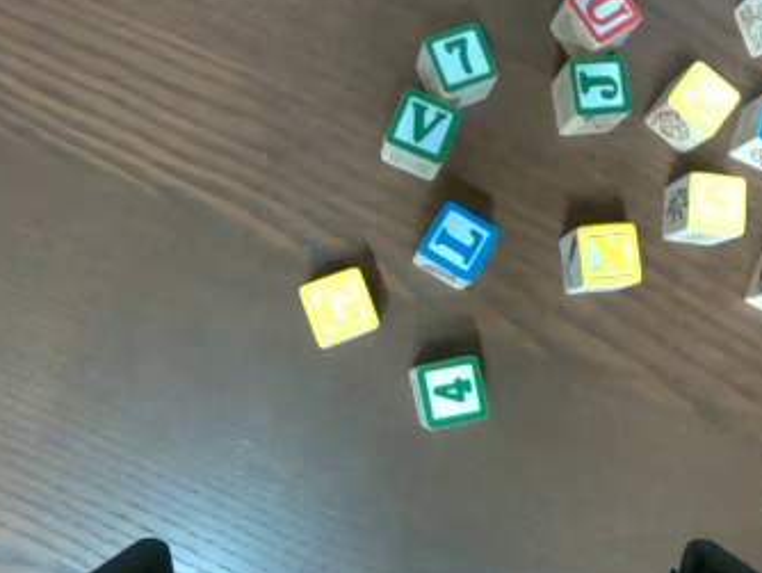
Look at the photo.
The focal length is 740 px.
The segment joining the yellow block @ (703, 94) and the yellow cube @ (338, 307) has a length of 0.21 m.
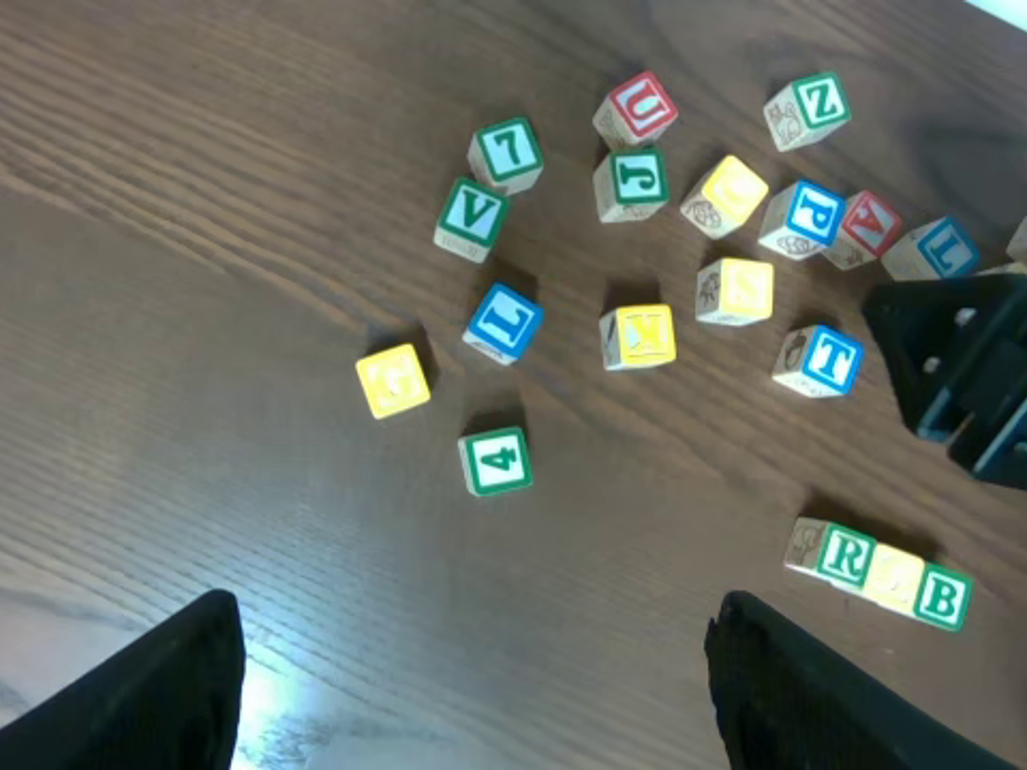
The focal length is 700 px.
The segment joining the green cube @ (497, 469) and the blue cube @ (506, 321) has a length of 0.08 m.
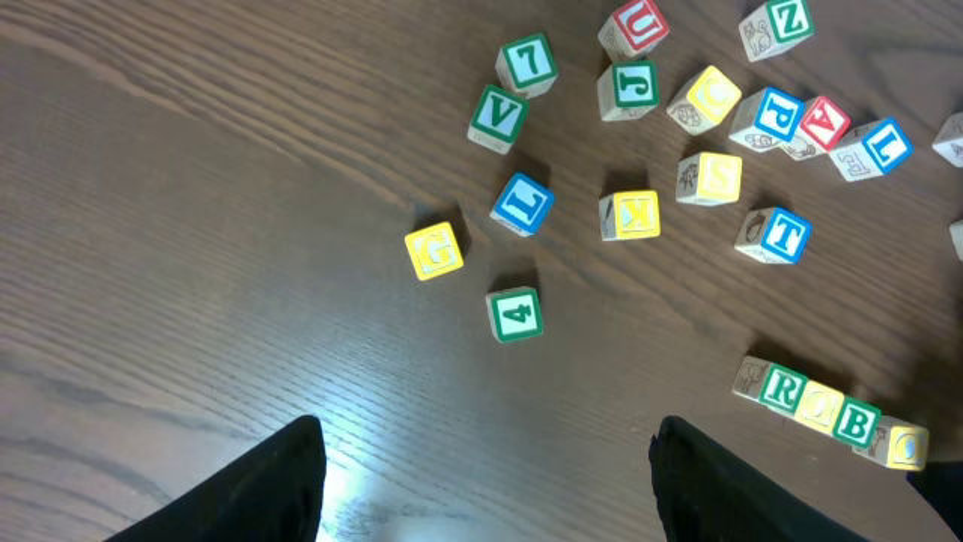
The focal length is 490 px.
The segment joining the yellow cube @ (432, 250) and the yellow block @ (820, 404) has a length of 0.29 m.
